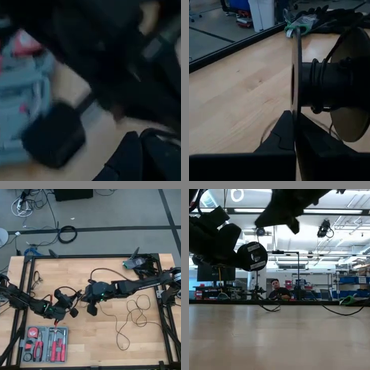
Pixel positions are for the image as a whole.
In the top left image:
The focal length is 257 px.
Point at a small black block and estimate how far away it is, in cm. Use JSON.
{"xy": [53, 136], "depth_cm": 15.1}
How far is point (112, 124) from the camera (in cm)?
32.4
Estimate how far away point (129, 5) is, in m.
0.13
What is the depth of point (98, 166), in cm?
29.5
